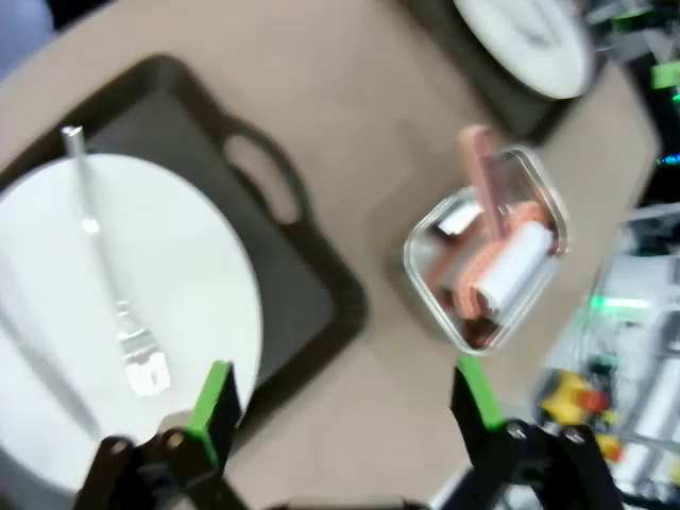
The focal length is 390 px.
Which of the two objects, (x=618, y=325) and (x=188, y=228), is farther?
(x=618, y=325)

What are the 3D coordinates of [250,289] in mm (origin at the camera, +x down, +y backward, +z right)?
(21, -275, -65)

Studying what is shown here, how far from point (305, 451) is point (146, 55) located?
0.37m

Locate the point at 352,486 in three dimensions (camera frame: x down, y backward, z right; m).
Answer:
(0.206, -0.313, 0.012)

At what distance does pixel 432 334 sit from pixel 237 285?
18.9 cm

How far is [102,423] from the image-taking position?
240 millimetres

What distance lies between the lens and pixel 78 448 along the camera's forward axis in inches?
9.05

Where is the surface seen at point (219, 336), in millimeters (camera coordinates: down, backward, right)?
(55, -268, -87)

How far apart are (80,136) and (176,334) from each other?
181 mm

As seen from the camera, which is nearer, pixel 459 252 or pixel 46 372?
pixel 46 372

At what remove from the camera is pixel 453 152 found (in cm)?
37.7

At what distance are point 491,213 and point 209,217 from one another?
0.23 metres

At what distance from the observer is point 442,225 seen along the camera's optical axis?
36.3 cm

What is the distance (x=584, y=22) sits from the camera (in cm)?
51.8

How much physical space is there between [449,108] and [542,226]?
0.16 meters

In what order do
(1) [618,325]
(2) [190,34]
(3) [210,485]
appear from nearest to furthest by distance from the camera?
(3) [210,485] < (2) [190,34] < (1) [618,325]

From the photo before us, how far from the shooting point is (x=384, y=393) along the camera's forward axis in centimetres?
33.2

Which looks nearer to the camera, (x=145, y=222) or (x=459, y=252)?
(x=145, y=222)

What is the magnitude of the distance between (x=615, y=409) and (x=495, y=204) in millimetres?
652

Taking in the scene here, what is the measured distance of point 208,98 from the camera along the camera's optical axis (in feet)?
0.97

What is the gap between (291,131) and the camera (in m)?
0.32

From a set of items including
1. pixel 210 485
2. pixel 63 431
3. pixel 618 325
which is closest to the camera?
pixel 210 485

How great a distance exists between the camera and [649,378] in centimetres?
75.2
